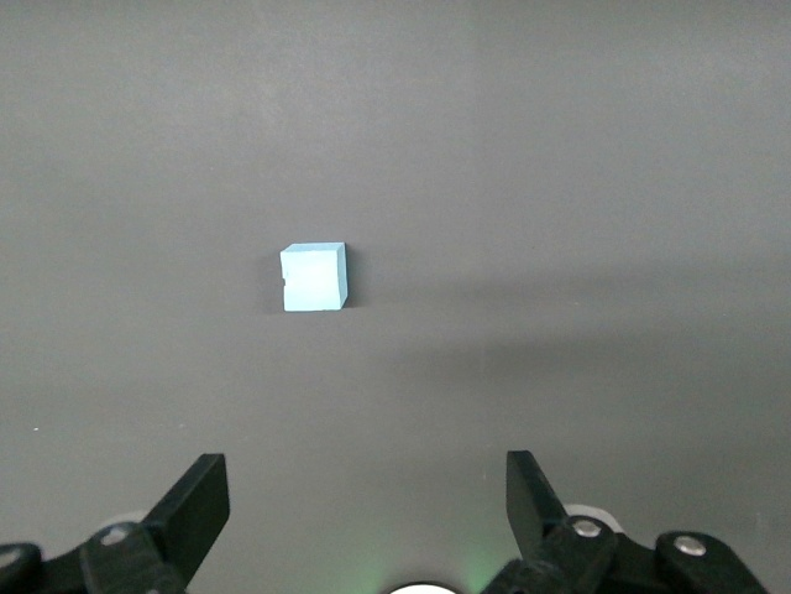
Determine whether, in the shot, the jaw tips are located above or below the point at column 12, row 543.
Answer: above
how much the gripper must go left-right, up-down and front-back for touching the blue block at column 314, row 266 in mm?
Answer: 76 left, then 70 up, then 327 forward
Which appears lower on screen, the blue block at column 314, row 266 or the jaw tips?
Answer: the jaw tips
